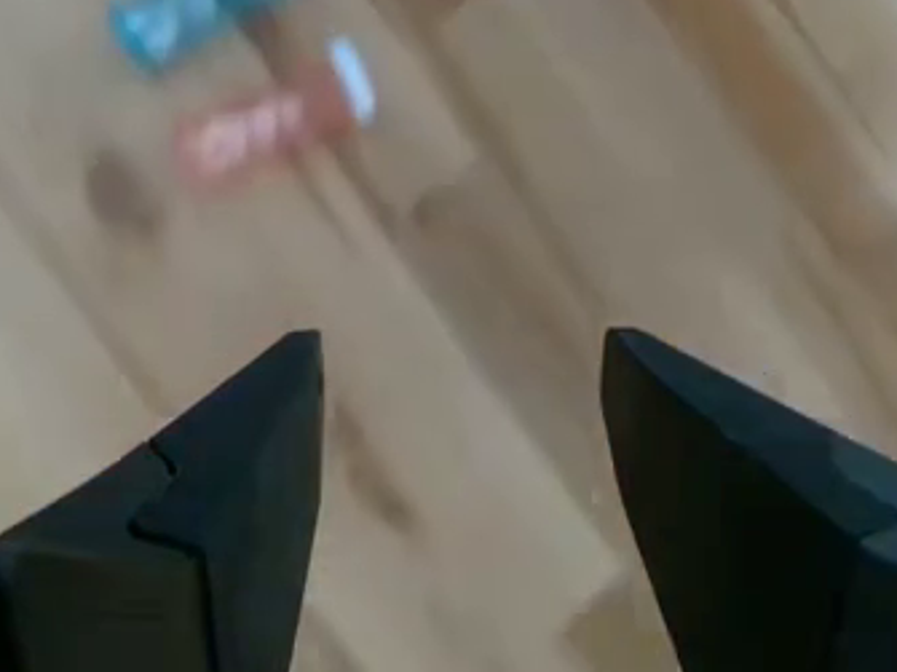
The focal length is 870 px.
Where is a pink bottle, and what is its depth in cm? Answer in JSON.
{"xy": [279, 121], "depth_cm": 29.7}
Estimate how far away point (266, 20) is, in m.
0.301
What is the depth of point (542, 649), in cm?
29.0
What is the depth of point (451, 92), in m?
0.309
